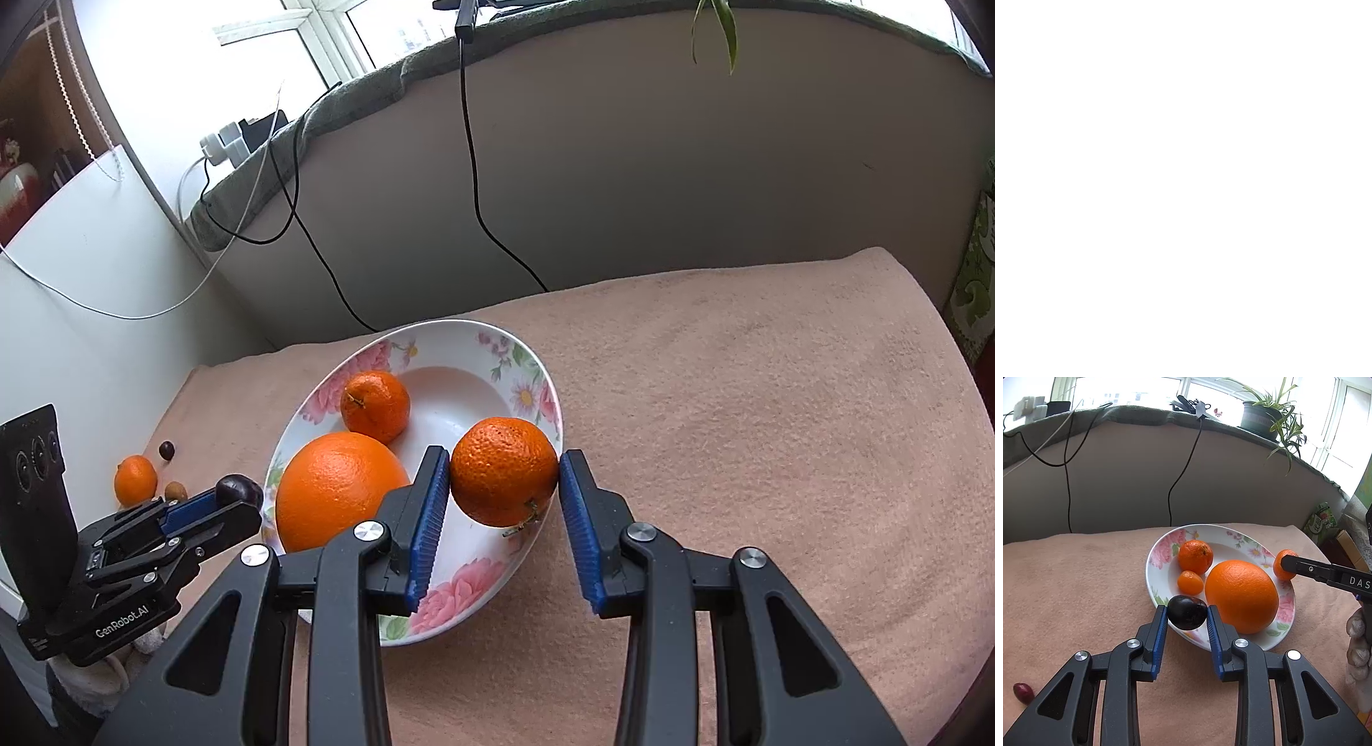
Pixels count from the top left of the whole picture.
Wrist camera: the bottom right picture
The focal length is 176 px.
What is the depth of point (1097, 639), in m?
0.138
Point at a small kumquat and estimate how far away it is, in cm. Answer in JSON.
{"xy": [1190, 582], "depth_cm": 18.1}
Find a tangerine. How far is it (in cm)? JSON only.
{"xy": [1195, 557], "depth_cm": 19.0}
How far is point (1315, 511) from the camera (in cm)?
64.2
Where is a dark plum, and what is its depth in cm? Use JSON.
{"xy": [1188, 612], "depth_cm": 10.8}
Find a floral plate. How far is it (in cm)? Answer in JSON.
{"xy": [1159, 558], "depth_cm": 19.0}
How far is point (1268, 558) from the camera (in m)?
0.229
